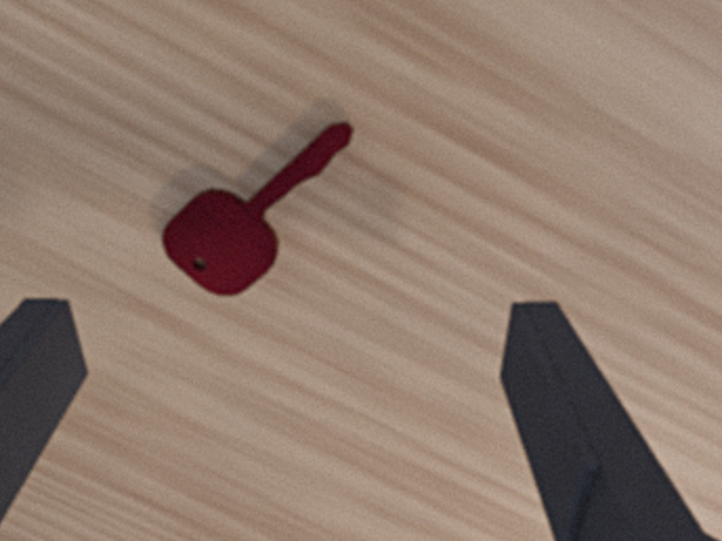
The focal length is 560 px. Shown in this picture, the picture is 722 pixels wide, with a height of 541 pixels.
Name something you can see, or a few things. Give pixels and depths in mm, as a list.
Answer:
- key (242, 223): 137 mm

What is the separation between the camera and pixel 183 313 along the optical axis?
6.24 inches

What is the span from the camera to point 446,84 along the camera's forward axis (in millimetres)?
118

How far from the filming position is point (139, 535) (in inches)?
8.53

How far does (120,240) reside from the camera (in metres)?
0.15

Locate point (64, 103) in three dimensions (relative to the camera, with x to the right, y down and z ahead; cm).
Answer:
(-7.2, -4.1, 12.8)

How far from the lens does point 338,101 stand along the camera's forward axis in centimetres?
12.2

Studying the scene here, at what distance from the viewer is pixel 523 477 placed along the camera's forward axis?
179 millimetres

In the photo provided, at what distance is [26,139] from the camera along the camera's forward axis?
5.27 inches

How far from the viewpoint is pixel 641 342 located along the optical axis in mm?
149
